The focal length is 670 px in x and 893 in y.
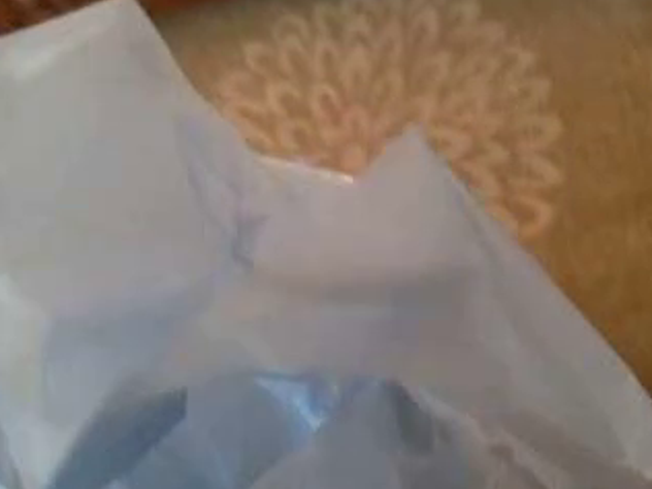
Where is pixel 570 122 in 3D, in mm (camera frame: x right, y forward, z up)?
(254, 689, 94)

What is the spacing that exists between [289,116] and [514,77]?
25.8 cm

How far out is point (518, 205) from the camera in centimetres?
66.2

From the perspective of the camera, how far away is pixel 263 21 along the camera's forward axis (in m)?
0.88

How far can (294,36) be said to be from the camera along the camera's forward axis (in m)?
0.86

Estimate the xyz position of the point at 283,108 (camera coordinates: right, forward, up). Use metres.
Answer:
(-0.049, 0.805, 0.120)

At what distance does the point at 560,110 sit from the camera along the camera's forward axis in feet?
2.29

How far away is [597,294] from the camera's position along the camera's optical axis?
59.9cm

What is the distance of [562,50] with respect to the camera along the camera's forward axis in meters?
0.73

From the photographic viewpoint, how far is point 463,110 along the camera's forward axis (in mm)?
733

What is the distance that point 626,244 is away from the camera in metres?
0.61

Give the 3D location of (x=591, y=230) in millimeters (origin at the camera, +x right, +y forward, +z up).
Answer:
(253, 629, 10)

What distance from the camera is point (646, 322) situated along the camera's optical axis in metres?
0.57

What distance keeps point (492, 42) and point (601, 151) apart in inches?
6.60
